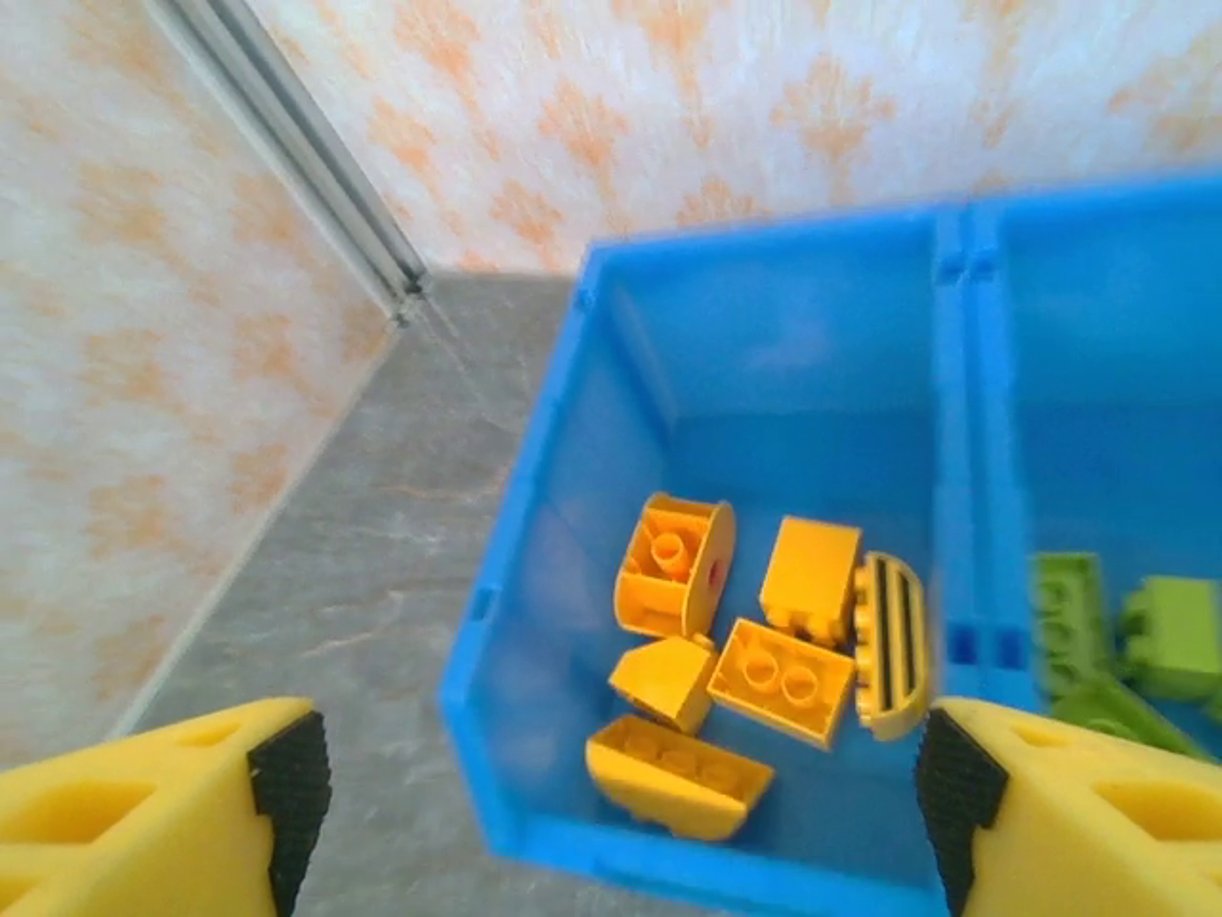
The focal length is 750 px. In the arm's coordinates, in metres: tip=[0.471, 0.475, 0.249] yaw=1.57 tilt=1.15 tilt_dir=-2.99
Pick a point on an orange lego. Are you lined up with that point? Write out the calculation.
Orange lego: at (778, 679)
Going straight down, the gripper lands at: (813, 905)
Error right in the picture ≈ -0.004 m
Error up in the picture ≈ 0.079 m
Picture right, in the arm's axes = (cos(yaw), sin(yaw)) = (cos(1.57), sin(1.57)) = (0.001, 1.000)
Picture up, in the arm's axes = (-sin(yaw), cos(yaw)) = (-1.000, 0.001)
Move = error right * picture right + error up * picture up = -0.004 * (0.001, 1.000) + 0.079 * (-1.000, 0.001) = (-0.079, -0.004) m
Goal = tip + move = (0.471, 0.475) + (-0.079, -0.004) = (0.392, 0.471) m
Distance to move = sqrt((-0.079)^2 + (-0.004)^2) = 0.079 m
Lined up (within 0.02 m)? 0.079 >= 0.02, so no
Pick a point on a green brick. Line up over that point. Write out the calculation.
Green brick: at (1173, 616)
Going straight down, the gripper lands at: (813, 905)
Error right in the picture ≈ 0.128 m
Error up in the picture ≈ 0.078 m
Picture right, in the arm's axes = (cos(yaw), sin(yaw)) = (cos(1.57), sin(1.57)) = (0.001, 1.000)
Picture up, in the arm's axes = (-sin(yaw), cos(yaw)) = (-1.000, 0.001)
Move = error right * picture right + error up * picture up = 0.128 * (0.001, 1.000) + 0.078 * (-1.000, 0.001) = (-0.078, 0.128) m
Goal = tip + move = (0.471, 0.475) + (-0.078, 0.128) = (0.393, 0.603) m
Distance to move = sqrt((-0.078)^2 + 0.128^2) = 0.150 m
Lined up before moving (within 0.02 m)? 0.150 >= 0.02, so no
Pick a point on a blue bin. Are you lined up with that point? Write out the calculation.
Blue bin: at (888, 373)
Going straight down, the gripper lands at: (813, 905)
Error right in the picture ≈ 0.066 m
Error up in the picture ≈ 0.208 m
Picture right, in the arm's axes = (cos(yaw), sin(yaw)) = (cos(1.57), sin(1.57)) = (0.001, 1.000)
Picture up, in the arm's axes = (-sin(yaw), cos(yaw)) = (-1.000, 0.001)
Move = error right * picture right + error up * picture up = 0.066 * (0.001, 1.000) + 0.208 * (-1.000, 0.001) = (-0.208, 0.066) m
Goal = tip + move = (0.471, 0.475) + (-0.208, 0.066) = (0.263, 0.541) m
Distance to move = sqrt((-0.208)^2 + 0.066^2) = 0.218 m
Lined up (within 0.02 m)? 0.218 >= 0.02, so no
